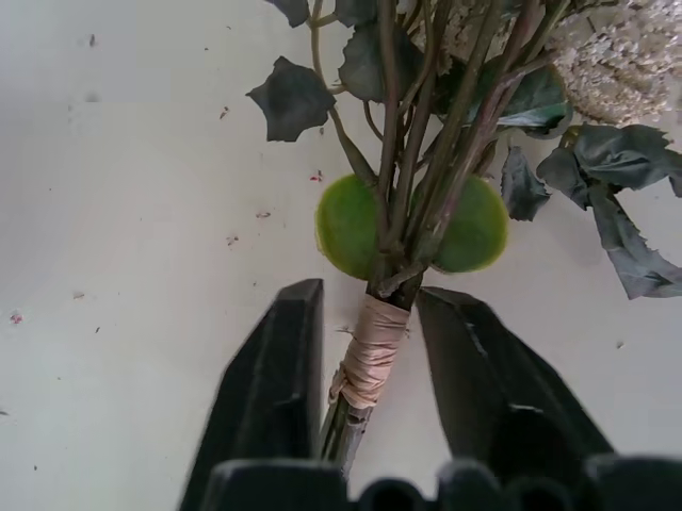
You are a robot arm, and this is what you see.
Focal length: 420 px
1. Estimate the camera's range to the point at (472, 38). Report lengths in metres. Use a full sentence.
From where the picture was taken, the point at (472, 38) is about 0.095 metres away.
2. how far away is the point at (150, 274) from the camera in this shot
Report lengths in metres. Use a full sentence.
The camera is separated from the point at (150, 274) by 0.138 metres.
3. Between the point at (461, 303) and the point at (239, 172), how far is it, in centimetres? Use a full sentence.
The segment joining the point at (239, 172) and the point at (461, 303) has a length of 8.4 centimetres.
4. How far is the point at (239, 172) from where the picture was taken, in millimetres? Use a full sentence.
The point at (239, 172) has a depth from the camera of 137 millimetres.
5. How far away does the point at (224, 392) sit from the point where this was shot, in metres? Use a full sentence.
Measured from the camera, the point at (224, 392) is 0.065 metres away.
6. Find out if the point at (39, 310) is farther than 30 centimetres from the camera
No
